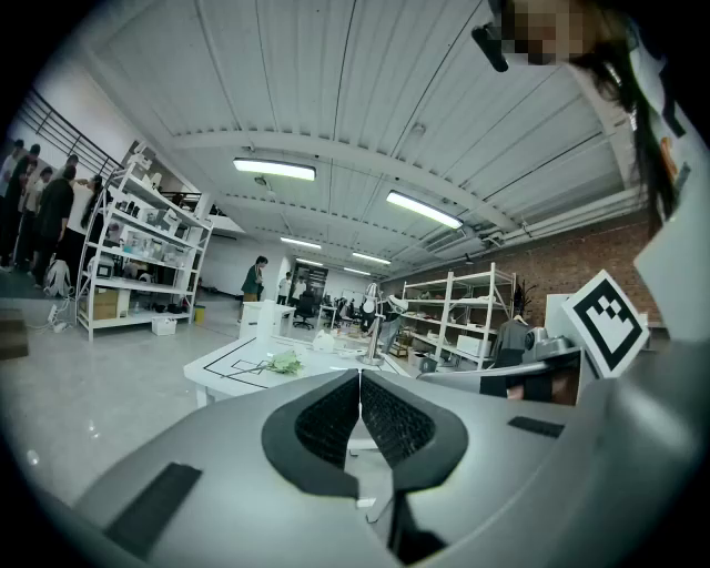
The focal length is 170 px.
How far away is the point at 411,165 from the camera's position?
1766 mm

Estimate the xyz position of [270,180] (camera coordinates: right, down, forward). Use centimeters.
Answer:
(-155.4, -190.5, 250.5)

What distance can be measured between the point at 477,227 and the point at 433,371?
8.927ft

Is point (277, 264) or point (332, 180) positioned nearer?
point (332, 180)

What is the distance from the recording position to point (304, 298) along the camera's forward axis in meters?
4.728

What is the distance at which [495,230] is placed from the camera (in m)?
2.226

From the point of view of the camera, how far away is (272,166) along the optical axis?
1.717 meters

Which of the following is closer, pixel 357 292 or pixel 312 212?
pixel 312 212

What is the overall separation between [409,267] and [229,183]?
5121mm

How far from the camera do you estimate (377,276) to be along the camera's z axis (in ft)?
17.775

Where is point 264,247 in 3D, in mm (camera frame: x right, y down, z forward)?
(-2735, -1145, 4527)

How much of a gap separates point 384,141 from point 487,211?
5.784ft

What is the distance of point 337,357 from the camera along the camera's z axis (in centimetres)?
75.8

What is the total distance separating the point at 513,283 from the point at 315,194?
3.691 metres

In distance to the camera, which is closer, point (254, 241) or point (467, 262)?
point (467, 262)

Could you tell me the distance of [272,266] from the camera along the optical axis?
4566mm

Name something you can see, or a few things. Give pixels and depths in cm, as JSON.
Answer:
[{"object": "white table", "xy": [223, 372], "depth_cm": 37.5}]

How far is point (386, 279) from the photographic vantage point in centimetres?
535.5
